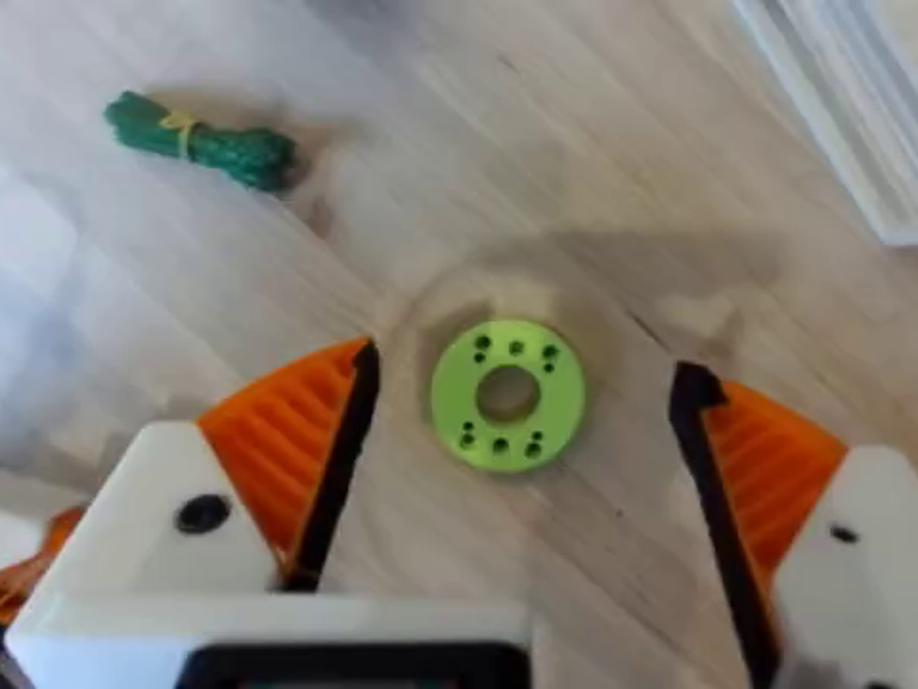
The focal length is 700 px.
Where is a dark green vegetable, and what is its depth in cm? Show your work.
Location: (199, 140)
Edge pixels: (107, 107), (291, 168)
Apparent size = √((291 - 107)² + (168 - 107)²) = 194 px
True size ≈ 10.1 cm
Depth = focal length × true size / apparent size = 700 × 10.1 / 194 = 36.4 cm
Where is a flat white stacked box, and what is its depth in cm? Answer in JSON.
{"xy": [873, 115], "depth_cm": 39.0}
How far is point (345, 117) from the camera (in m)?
0.407
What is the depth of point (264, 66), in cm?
40.4
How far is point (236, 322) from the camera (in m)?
0.414
